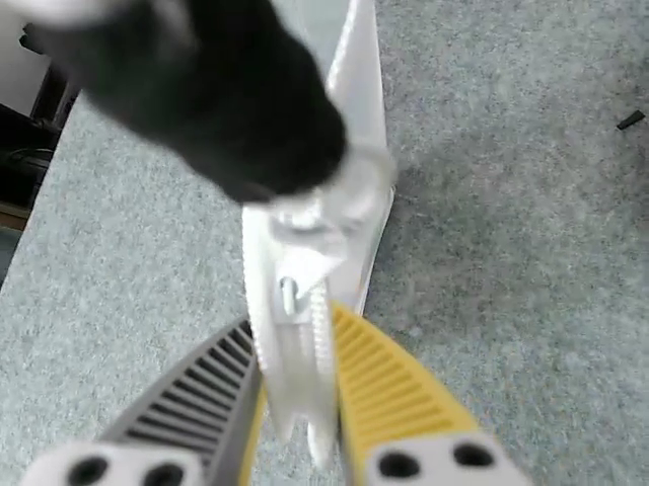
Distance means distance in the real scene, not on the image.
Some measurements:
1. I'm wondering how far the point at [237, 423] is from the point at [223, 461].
9 millimetres
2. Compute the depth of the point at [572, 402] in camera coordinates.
240 millimetres
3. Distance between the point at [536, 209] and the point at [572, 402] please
106 millimetres
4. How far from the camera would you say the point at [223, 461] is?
76 millimetres
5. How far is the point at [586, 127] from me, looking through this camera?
266 millimetres
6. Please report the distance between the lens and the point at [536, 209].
267 millimetres
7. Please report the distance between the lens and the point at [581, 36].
278 millimetres
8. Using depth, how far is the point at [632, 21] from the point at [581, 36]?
28 millimetres
